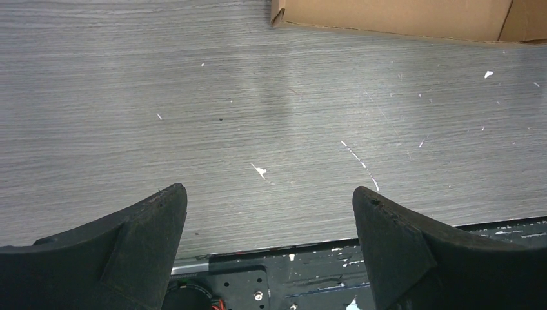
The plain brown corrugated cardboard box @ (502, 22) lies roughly 33 centimeters from the fingertips.
